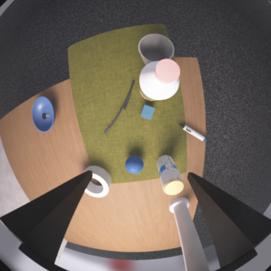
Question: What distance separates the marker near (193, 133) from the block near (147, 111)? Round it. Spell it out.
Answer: Six inches

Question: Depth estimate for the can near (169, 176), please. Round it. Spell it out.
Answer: Ten inches

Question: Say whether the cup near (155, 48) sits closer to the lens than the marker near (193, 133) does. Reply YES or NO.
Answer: YES

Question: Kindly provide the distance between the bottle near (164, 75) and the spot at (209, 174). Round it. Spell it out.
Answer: Fifty-seven inches

